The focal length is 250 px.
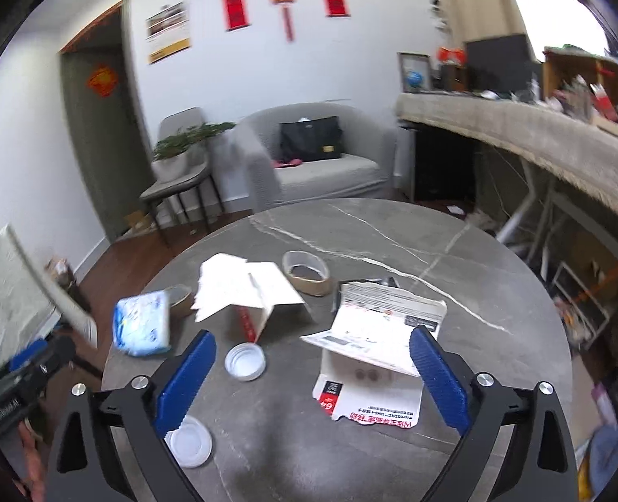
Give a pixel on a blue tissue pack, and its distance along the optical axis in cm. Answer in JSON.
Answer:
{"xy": [142, 330], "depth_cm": 19.0}

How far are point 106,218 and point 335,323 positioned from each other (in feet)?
8.215

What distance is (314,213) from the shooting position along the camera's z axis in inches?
14.76

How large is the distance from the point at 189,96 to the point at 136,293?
1266 millimetres

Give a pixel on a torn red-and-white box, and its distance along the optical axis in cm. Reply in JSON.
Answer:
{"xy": [248, 297], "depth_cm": 17.2}

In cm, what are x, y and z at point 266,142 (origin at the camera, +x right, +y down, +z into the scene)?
(-23.1, -58.7, 124.7)

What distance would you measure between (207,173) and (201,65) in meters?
0.771

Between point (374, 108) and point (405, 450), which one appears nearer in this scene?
point (405, 450)

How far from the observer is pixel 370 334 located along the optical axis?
6.33 inches

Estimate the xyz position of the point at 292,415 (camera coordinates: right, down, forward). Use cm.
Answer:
(-1.1, 11.0, 14.0)

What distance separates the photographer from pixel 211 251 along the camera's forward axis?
0.332m

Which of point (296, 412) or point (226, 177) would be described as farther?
point (226, 177)

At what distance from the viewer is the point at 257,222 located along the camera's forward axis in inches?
15.04

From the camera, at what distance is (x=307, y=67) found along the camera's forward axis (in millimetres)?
1230

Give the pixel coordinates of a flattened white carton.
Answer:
(373,362)

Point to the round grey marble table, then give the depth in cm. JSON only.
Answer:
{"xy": [454, 245], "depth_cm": 26.3}

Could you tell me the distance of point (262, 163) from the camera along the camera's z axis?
877mm

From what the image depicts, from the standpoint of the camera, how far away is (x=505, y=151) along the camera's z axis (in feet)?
3.213

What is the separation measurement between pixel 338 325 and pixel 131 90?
6.608 ft

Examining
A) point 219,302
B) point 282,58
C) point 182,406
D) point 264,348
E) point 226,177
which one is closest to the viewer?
point 182,406

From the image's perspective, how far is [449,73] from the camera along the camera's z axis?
1086 millimetres
